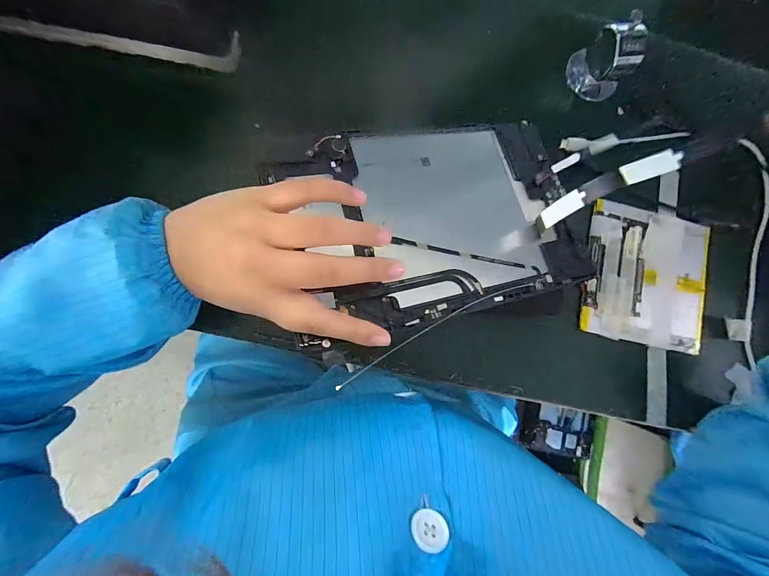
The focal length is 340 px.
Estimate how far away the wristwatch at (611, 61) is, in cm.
32.2
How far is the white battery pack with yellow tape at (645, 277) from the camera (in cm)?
32.6
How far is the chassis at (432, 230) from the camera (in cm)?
25.3
